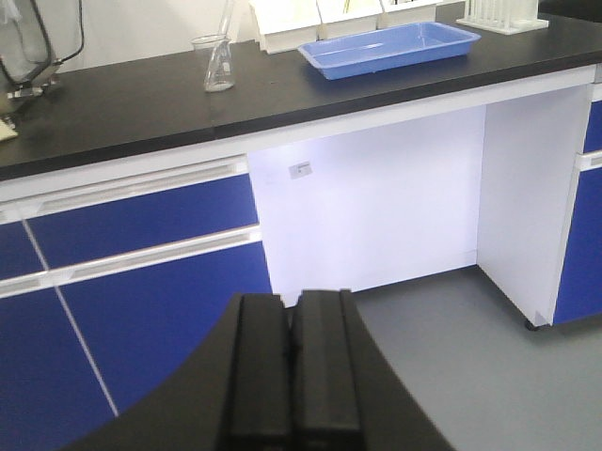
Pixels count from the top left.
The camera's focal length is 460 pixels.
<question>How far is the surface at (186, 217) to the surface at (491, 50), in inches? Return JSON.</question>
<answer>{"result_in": 26}</answer>
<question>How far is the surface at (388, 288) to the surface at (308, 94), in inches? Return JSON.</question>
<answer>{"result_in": 32}</answer>
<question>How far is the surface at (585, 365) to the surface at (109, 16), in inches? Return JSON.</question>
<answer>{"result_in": 60}</answer>
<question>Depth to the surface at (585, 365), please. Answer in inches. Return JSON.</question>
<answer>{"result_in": 45}</answer>
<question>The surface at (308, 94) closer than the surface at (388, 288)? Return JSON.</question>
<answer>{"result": true}</answer>
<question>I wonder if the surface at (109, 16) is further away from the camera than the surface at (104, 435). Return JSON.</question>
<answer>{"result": true}</answer>
